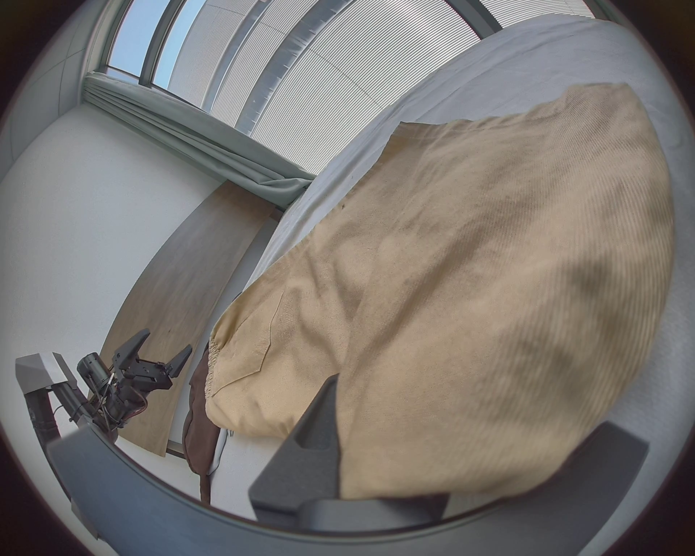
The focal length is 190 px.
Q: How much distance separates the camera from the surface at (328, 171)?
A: 735 mm
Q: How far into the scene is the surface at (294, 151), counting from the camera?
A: 963 mm
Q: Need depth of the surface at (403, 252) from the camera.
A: 133 mm
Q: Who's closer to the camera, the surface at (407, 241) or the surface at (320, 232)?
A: The surface at (407, 241)
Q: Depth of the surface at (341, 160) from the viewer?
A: 626 mm
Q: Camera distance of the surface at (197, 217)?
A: 840 mm
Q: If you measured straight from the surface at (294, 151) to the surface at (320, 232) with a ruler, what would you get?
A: 1016 mm
